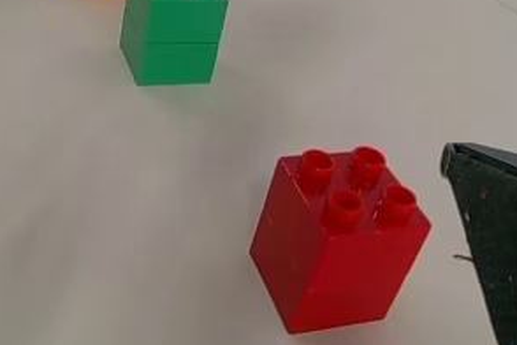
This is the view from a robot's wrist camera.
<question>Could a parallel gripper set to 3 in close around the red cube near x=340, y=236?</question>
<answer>yes</answer>
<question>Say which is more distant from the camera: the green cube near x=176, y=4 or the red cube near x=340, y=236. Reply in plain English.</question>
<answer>From the camera's viewpoint, the farther of the green cube near x=176, y=4 and the red cube near x=340, y=236 is the green cube.</answer>
